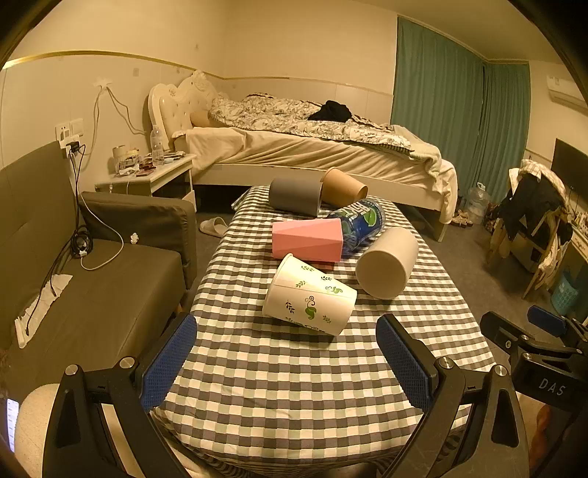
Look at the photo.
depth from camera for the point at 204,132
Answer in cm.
120.2 cm from the camera.
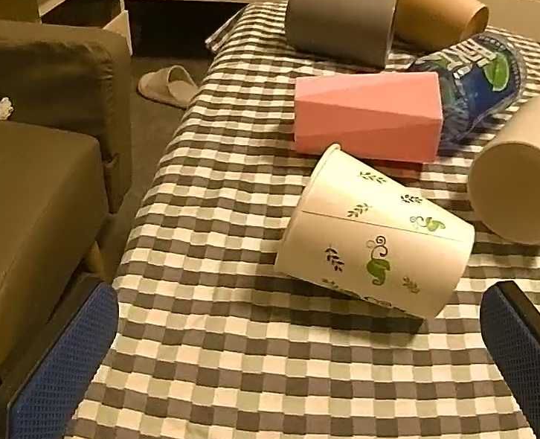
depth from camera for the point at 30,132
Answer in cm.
66.3 cm from the camera.
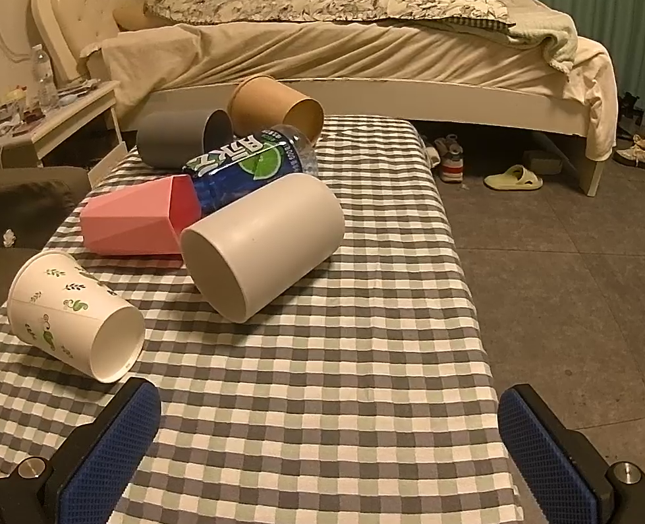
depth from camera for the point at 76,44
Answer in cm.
116.2 cm from the camera.
